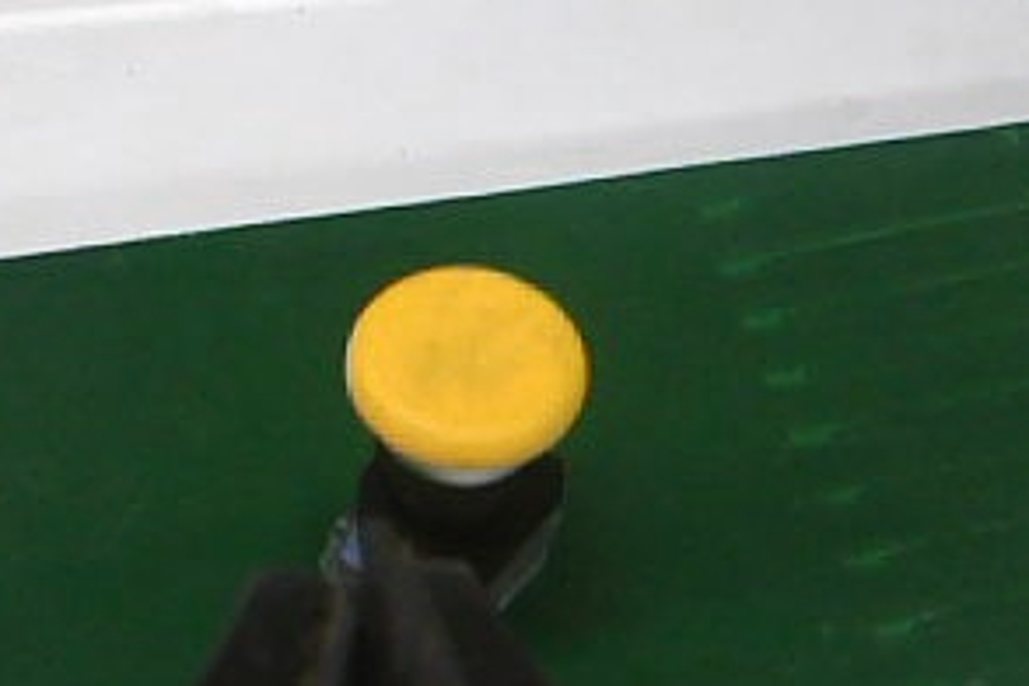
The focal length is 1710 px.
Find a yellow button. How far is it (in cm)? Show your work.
Position in the image: (467, 365)
Endpoints: (348, 372), (586, 372)
Size in the image = 586 - 348 = 238 px
True size ≈ 3.9 cm
Distance = focal length * true size / size in the image = 1710 * 3.9 / 238 = 28.0 cm
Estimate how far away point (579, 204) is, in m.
0.382
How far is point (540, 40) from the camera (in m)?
0.509
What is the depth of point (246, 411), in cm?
34.9
